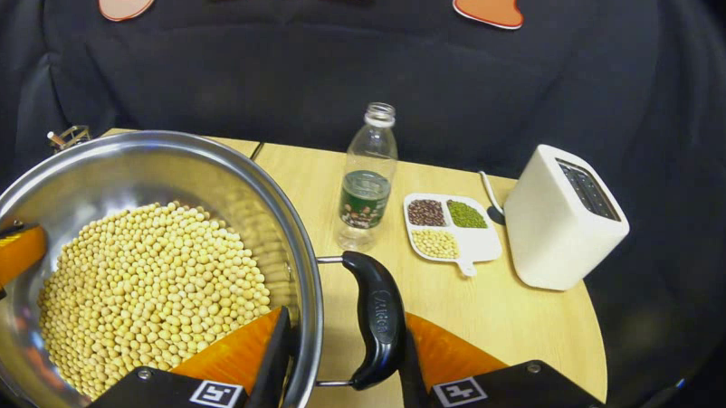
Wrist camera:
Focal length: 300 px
Euclidean the surface at <92, 110>–the surface at <131, 54> - 28 centimetres
farther one between the surface at <248, 127> and the surface at <485, 316> - the surface at <248, 127>
the surface at <131, 54> z distance from camera - 45 centimetres
the surface at <421, 33> z-depth - 48 centimetres
the surface at <92, 110> z distance from camera - 54 centimetres
the surface at <141, 205> camera depth - 20 centimetres
